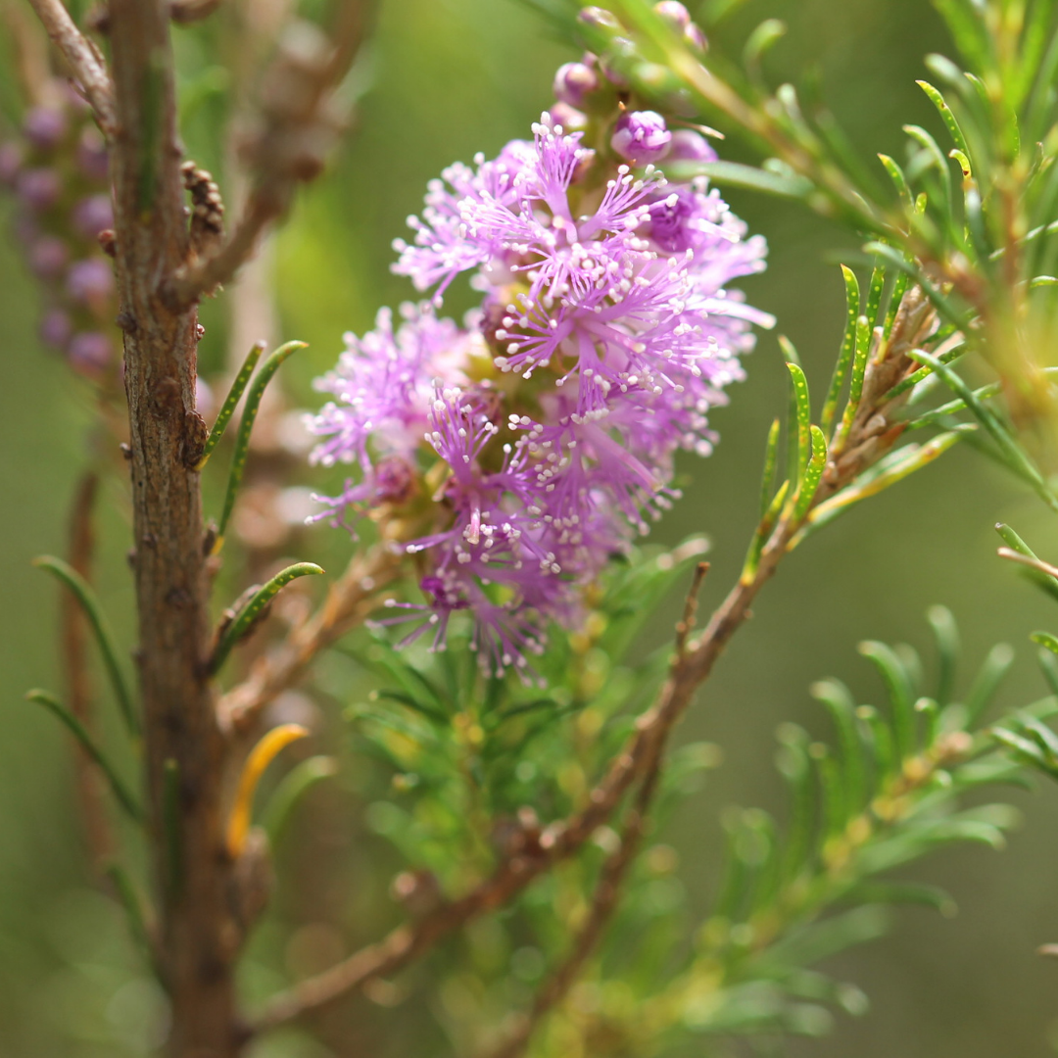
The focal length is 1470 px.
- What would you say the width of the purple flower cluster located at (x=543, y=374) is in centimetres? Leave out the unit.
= 2.5
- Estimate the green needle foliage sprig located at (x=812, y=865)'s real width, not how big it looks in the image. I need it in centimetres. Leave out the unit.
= 2.3
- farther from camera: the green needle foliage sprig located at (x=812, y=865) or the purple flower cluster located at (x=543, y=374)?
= green needle foliage sprig
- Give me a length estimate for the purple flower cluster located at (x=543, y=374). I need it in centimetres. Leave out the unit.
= 4.1
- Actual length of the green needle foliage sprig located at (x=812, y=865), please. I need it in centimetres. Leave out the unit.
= 5.3
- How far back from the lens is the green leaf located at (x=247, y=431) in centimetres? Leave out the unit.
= 9.6
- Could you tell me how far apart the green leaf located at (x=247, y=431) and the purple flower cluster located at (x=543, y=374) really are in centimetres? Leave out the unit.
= 2.2
